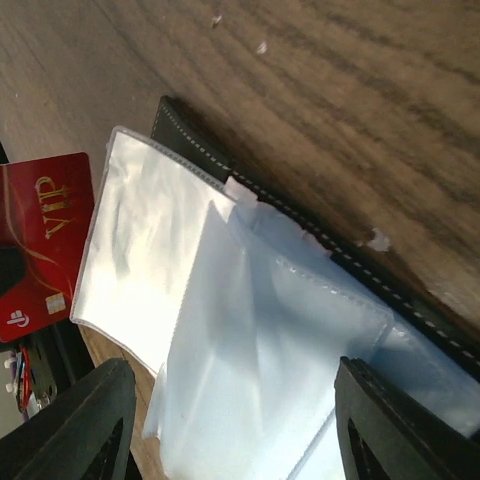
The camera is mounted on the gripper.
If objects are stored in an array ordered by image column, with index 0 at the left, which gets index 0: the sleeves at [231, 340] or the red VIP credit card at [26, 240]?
The red VIP credit card
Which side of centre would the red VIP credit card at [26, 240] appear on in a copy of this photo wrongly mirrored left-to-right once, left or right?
Right
